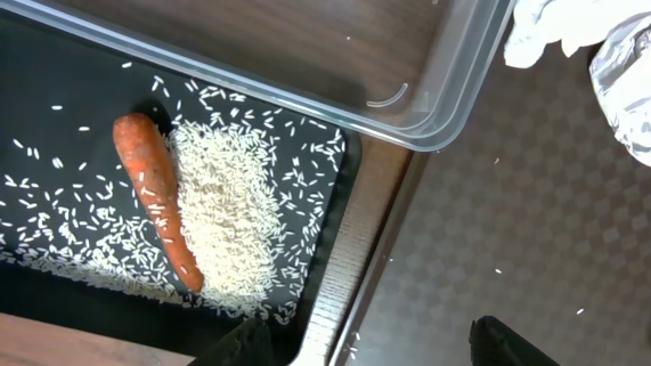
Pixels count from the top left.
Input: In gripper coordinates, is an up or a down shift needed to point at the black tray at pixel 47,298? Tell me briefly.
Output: Move the gripper down.
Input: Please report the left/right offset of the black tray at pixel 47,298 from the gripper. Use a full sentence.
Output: Measured left/right from the fingertips, the black tray at pixel 47,298 sits 0.225 m left.
